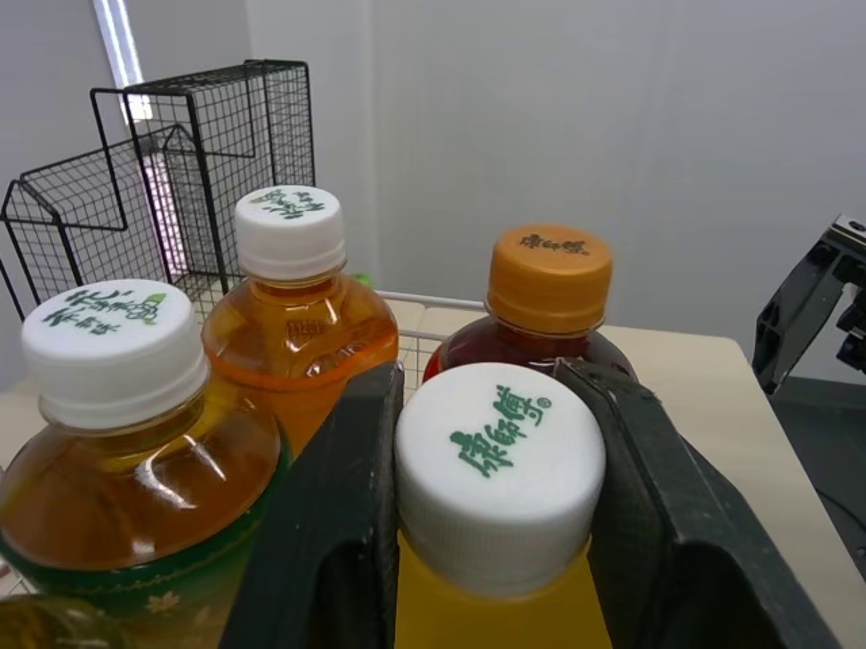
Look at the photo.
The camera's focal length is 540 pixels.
where is the yellow bottle relative to the camera? answer as x, y, z in centimetres, using x right, y up, z backward.

(-3.9, 0.0, -15.7)

